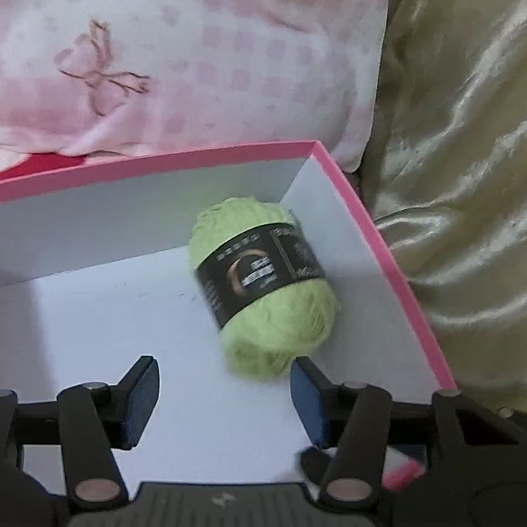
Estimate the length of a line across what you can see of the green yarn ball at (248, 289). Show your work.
Actual size ≈ 7.6 cm
Edges: (207, 305), (320, 264)
Apparent size = √((320 − 207)² + (305 − 264)²) = 120 px
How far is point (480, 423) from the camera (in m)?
0.077
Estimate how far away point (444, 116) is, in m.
0.553
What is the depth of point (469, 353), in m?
0.515
